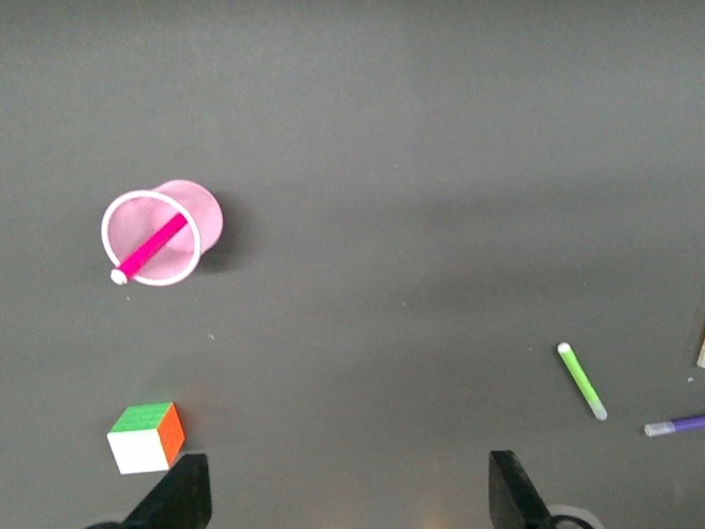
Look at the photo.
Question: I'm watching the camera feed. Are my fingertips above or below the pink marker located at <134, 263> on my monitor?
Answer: The fingertips appear below the pink marker located at <134, 263> in the frame.

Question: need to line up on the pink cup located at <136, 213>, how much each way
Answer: Centering the claw on the pink cup located at <136, 213> means moving it 24.0 centimeters to the left and 12.4 centimeters up.

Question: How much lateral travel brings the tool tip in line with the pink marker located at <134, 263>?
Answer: The lateral move that lines the hand up with the pink marker located at <134, 263> is 22.3 centimeters to the left.

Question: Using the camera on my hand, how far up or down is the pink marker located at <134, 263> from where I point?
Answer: To line the gripper up with the pink marker located at <134, 263> in its own frame, it must move 7.4 centimeters up.

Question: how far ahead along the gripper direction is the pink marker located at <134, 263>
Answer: Along the gripper's pointing direction, the pink marker located at <134, 263> lies ahead of the fingertips by 29.2 centimeters.

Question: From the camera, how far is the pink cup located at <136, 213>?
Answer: From the viewpoint of this photo, the pink cup located at <136, 213> is 48.7 centimeters away.

